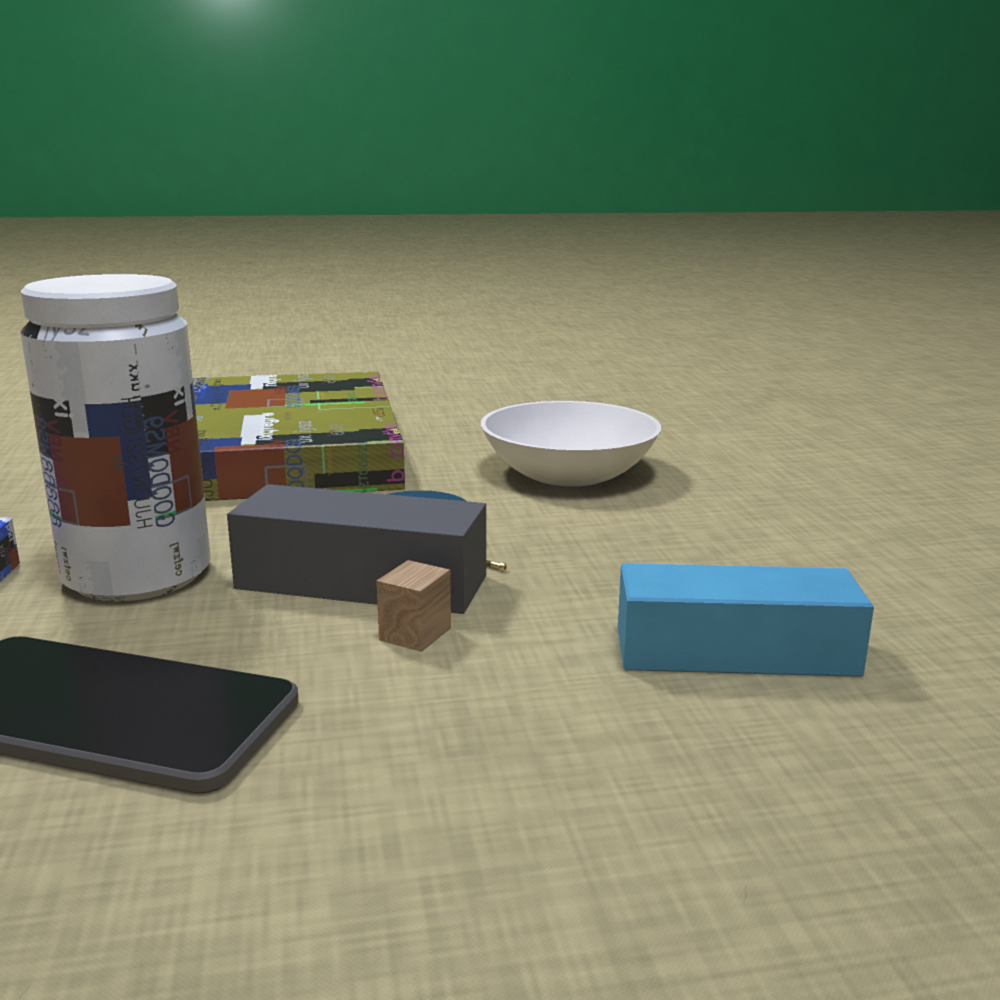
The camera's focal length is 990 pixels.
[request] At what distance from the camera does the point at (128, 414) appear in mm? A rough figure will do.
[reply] 447 mm
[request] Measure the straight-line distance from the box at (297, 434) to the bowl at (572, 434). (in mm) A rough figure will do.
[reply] 194 mm
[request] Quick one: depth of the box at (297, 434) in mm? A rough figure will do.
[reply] 635 mm
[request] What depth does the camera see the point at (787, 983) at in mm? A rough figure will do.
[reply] 265 mm
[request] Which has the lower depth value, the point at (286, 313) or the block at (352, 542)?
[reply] The block at (352, 542)
